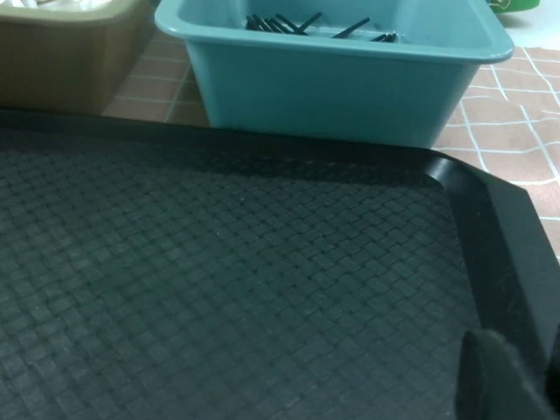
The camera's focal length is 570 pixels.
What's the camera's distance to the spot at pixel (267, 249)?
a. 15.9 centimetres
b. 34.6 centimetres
b. 34.6 centimetres
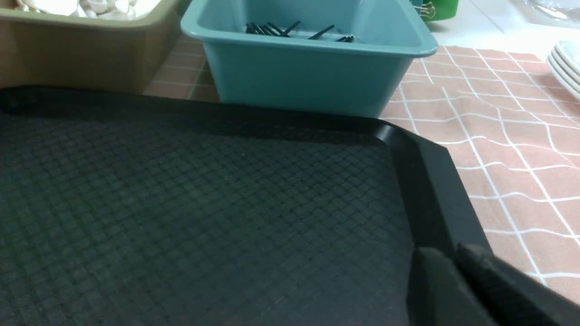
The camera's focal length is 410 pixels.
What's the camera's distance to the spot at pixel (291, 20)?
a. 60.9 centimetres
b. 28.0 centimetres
a. 60.9 centimetres
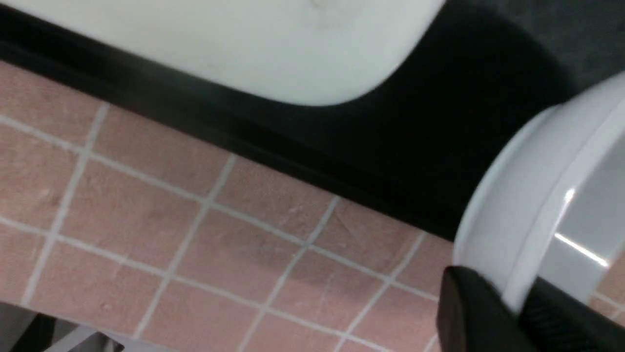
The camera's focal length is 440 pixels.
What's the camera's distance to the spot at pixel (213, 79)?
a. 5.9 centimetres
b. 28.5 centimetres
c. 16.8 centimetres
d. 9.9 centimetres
c. 16.8 centimetres
